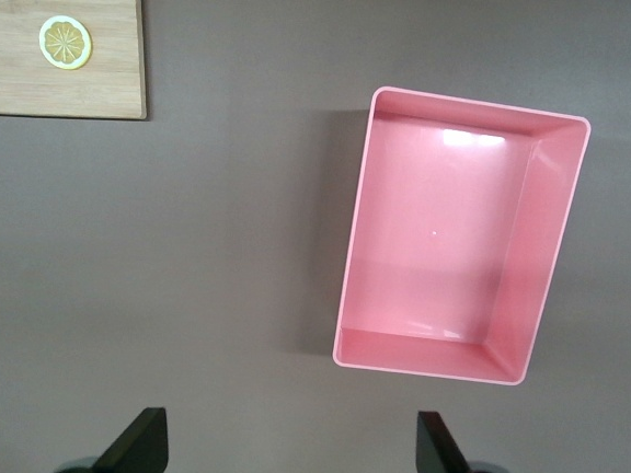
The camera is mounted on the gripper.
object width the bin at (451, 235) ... 25.0 cm
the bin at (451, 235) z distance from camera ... 57.9 cm
